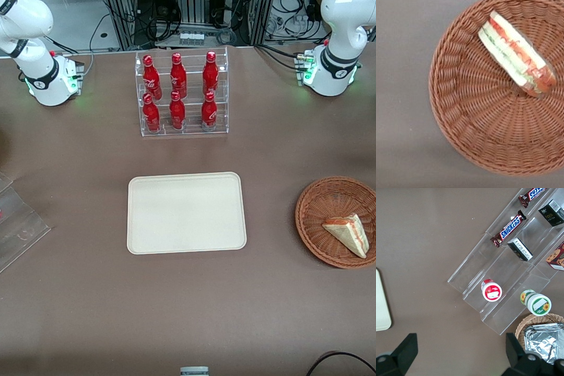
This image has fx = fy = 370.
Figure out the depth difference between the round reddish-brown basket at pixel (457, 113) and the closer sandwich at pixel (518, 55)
10 cm
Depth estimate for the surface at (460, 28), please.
58 cm
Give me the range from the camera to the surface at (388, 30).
64 cm
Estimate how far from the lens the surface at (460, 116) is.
62 cm
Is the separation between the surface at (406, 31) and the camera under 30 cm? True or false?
False
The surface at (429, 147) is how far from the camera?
66 cm
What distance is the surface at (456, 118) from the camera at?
62 cm
